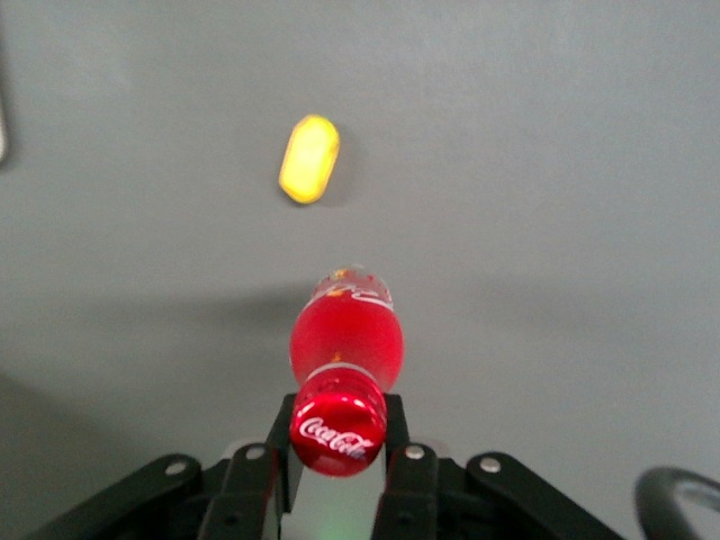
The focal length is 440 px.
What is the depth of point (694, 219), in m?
0.475
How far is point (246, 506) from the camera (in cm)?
9.0
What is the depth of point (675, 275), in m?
0.491
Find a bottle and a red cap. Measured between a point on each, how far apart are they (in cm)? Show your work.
Bottle: pixel (345, 340), depth ≈ 17.0 cm
Red cap: pixel (339, 424), depth ≈ 12.0 cm
Difference across the image ≈ 1.5 cm
Depth difference = 17.0 − 12.0 = 5.0 cm
Total distance = √(difference across the image² + depth difference²) = √(1.5² + 5.0²) = 5.2 cm
